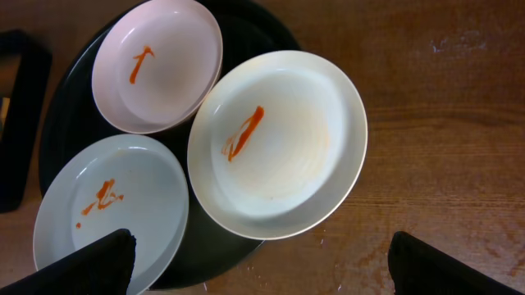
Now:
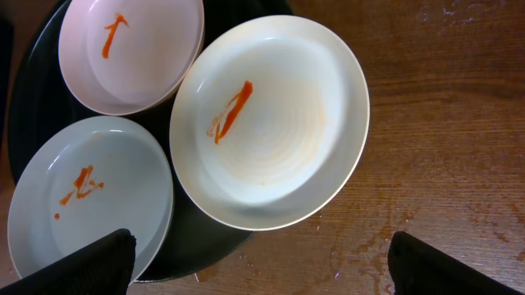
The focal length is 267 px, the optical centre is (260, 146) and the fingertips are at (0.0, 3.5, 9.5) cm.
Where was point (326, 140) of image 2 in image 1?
[329, 160]
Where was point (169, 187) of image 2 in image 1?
[184, 201]
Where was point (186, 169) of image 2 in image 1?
[201, 183]
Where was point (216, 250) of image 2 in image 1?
[226, 260]
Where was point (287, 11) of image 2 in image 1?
[295, 47]
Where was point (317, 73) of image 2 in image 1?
[321, 100]
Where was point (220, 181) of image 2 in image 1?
[231, 195]
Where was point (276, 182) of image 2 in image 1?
[284, 196]
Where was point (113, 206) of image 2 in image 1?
[131, 217]
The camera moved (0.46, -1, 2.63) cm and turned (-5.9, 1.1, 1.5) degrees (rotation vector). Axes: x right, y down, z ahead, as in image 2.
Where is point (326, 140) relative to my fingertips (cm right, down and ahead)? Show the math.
In image 1: (329, 160)
Lens distortion: small
Corrected for the turn = (329, 160) rotated by (5.9, -1.1, -1.5) degrees = (324, 131)
Parallax in y = 131 - 140 = -9 px, too small to triangulate
Estimated depth ≈ 23.1 cm
Right of the camera = (x - centre x) * depth / focal length = (326 - 260) * 23.1 / 267 = 5.7 cm
Down from the camera = (y - centre y) * depth / focal length = (140 - 146) * 23.1 / 267 = -0.5 cm
From the fingertips = (right, down, depth) - fingertips = (5.7, -0.5, 23.1) - (0.0, 3.5, 9.5) = (5.7, -4.0, 13.6) cm
Between the fingers? no
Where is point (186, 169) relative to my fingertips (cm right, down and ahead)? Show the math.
In image 1: (201, 183)
Lens distortion: small
Corrected for the turn = (201, 183) rotated by (5.9, -1.1, -1.5) degrees = (197, 157)
Parallax in y = 157 - 169 = -12 px
Pixels from centre = 157 - 146 = 11 px
Depth = (focal length * move down - pixels from centre * move ahead) / parallax = (267 * (-1) - 11 * 2.63) / (-12) = (-267 - 28.93) / (-12) = -295.93 / (-12) = 24.7 cm
Right of the camera = (x - centre x) * depth / focal length = (186 - 260) * 24.7 / 267 = -6.8 cm
Down from the camera = (y - centre y) * depth / focal length = (169 - 146) * 24.7 / 267 = 2.1 cm
From the fingertips = (right, down, depth) - fingertips = (-6.8, 2.1, 24.7) - (0.0, 3.5, 9.5) = (-6.8, -1.4, 15.2) cm
Between the fingers? no
